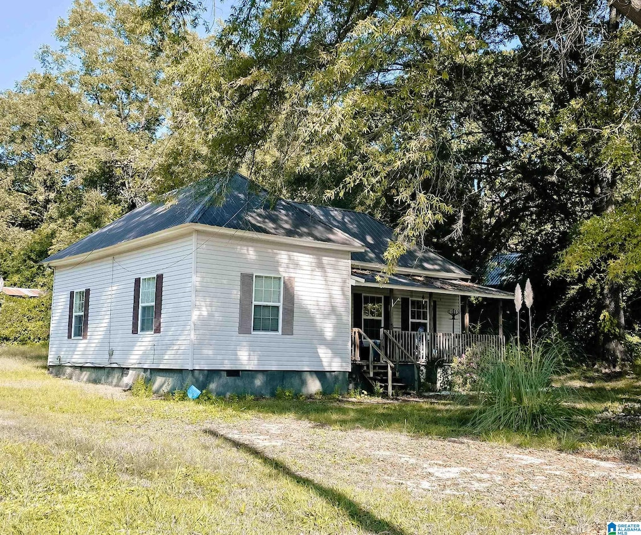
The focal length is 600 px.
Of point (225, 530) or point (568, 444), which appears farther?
point (568, 444)

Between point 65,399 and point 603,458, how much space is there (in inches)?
373

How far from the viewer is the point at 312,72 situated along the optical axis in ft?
31.2

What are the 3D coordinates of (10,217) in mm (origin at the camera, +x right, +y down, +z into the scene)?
(-17464, -2802, 33938)

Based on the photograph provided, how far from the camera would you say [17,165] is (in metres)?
35.1

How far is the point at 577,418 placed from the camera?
930cm

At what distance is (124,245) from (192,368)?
4104 millimetres

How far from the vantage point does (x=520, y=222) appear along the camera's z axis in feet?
76.3

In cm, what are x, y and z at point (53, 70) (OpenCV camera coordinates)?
(-1423, -1049, 3212)

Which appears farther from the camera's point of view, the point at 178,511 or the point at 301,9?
the point at 301,9

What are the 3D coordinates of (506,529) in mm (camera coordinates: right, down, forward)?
(1334, 1872, 4316)

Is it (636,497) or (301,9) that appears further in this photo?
(301,9)

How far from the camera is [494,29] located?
17094 millimetres

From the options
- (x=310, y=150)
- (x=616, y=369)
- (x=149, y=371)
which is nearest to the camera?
(x=310, y=150)

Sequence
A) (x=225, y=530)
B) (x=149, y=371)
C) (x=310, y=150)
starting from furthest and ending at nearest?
(x=149, y=371) > (x=310, y=150) > (x=225, y=530)

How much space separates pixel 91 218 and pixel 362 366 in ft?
59.8

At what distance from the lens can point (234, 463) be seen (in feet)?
20.4

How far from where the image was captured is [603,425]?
9.14 m

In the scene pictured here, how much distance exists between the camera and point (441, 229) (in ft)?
82.1

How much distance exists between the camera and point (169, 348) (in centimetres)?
1384

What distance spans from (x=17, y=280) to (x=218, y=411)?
28.0m

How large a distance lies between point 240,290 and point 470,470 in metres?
8.57

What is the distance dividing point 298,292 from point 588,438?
8.17m
